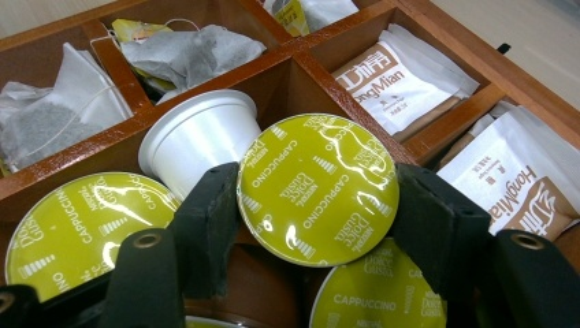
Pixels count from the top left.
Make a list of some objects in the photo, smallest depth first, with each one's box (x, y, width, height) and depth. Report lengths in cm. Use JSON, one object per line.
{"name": "tea bag", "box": [122, 25, 143, 67], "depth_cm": 11.8}
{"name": "white paper packet", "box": [438, 107, 142, 134], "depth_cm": 11.8}
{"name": "tea bag", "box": [0, 44, 131, 128], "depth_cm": 12.1}
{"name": "brown wooden box", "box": [0, 0, 580, 254], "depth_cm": 12.8}
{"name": "tea bag", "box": [111, 19, 64, 77], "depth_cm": 12.9}
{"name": "white paper packet", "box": [332, 41, 119, 94], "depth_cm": 14.0}
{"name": "white paper packet", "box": [379, 23, 100, 75], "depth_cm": 14.1}

